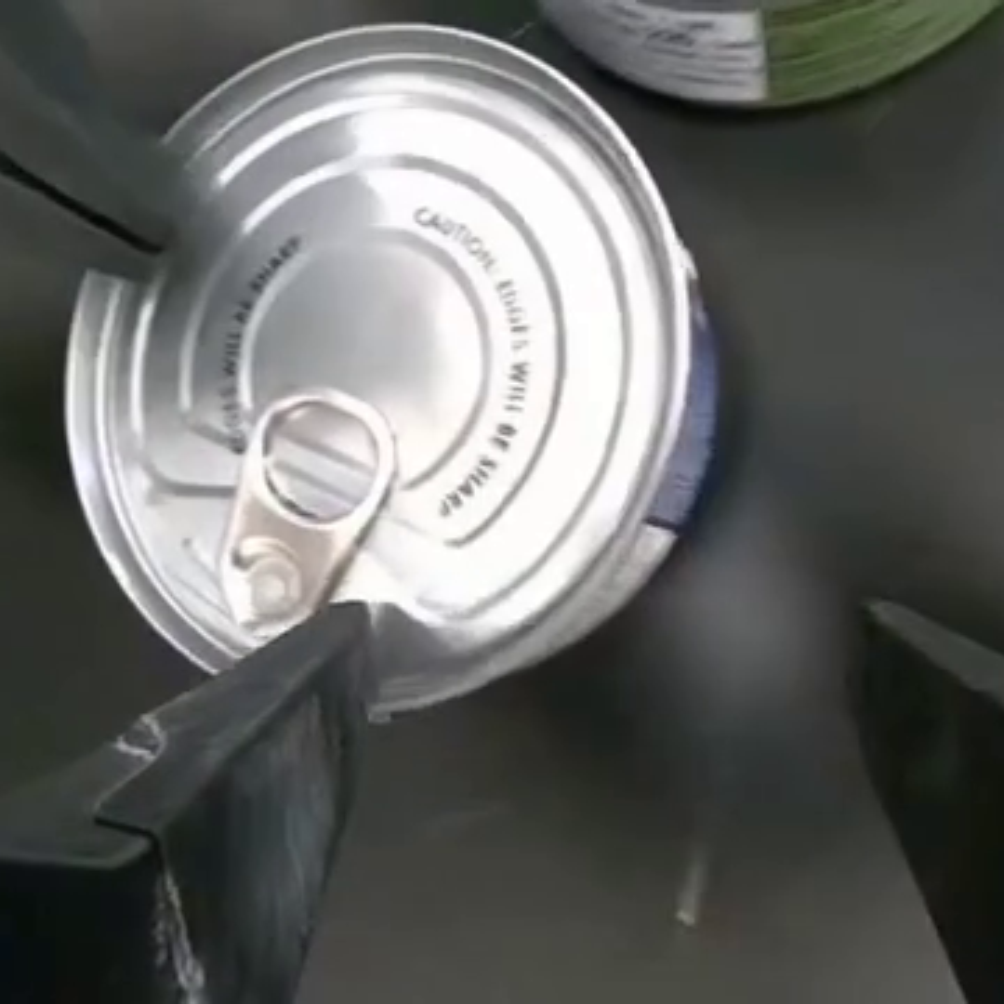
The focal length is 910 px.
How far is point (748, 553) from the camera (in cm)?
12.8
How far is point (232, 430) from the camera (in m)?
0.12
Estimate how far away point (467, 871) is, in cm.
13.8
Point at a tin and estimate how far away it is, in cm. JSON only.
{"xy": [394, 375], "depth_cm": 11.3}
